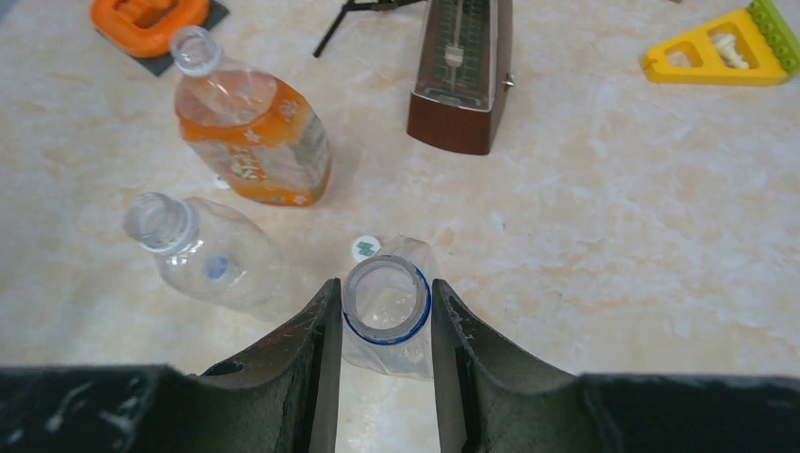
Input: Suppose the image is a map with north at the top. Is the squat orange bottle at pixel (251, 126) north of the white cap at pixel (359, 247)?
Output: yes
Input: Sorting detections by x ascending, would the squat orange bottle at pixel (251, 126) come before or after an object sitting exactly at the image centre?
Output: before
